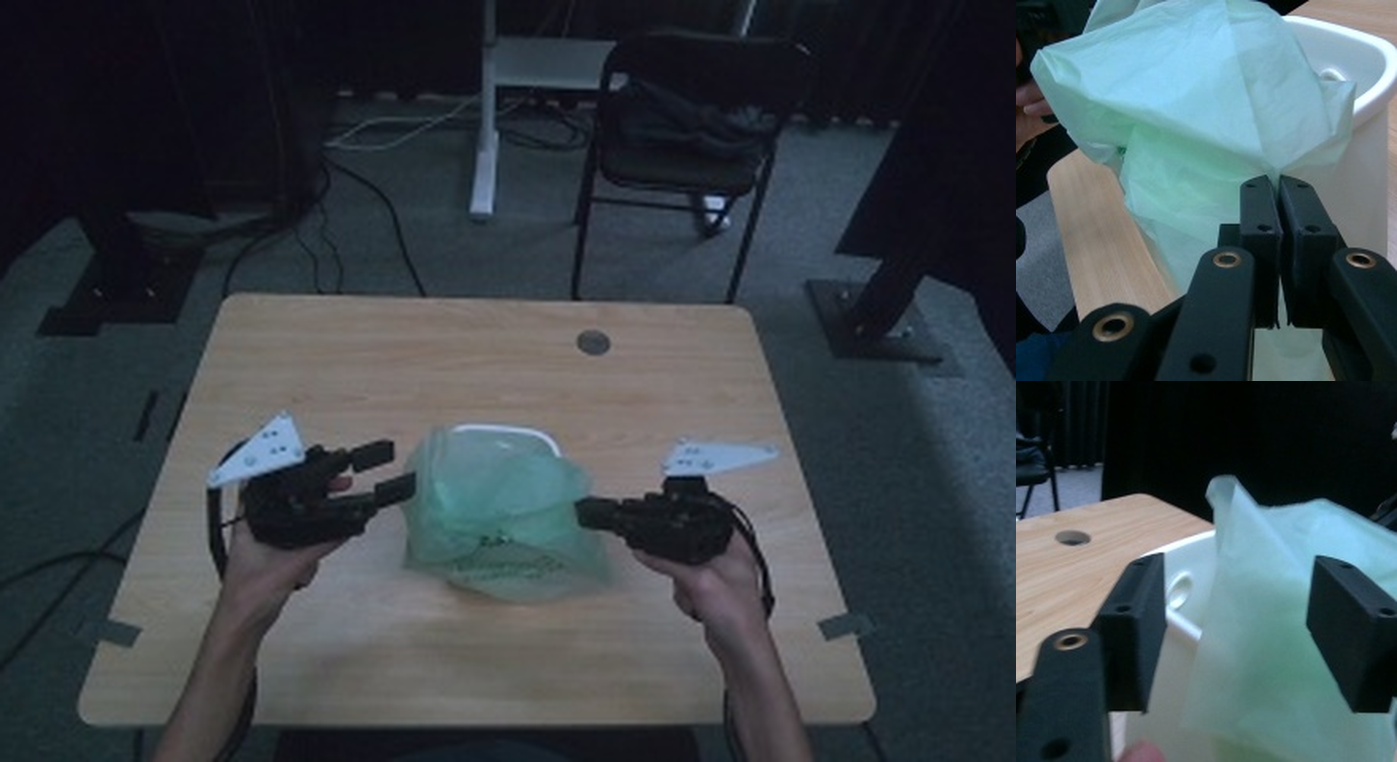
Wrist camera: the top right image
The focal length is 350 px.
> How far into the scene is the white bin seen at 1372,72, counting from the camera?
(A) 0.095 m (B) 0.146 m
B
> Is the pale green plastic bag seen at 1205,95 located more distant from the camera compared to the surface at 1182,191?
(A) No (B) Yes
A
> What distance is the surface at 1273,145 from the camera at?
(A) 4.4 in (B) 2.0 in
A
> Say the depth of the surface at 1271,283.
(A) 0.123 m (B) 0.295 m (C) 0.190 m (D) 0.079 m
D
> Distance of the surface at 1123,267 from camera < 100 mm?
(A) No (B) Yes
A
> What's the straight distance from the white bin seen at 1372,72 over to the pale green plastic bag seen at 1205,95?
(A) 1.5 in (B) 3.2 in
B
